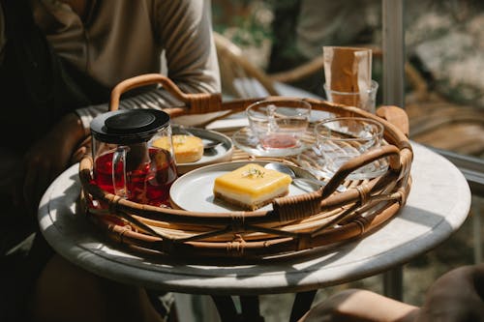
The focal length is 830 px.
I need the width of the glass teapot at 134,155. I need it in inches.
approx. 5.1 inches

Camera-to-white ceramic plate at 204,180 range? I need it in inches.
approx. 44.0 inches

How long is the woven rattan tray at 286,211 from one end to the other? I need it in inches.
approx. 14.7 inches

How long is the black teapot lid at 128,126 in reality? I need it in inches.
approx. 3.8 inches

How long would the white ceramic plate at 204,180 be if I held it up to a ruler? I need it in inches.
approx. 7.4 inches

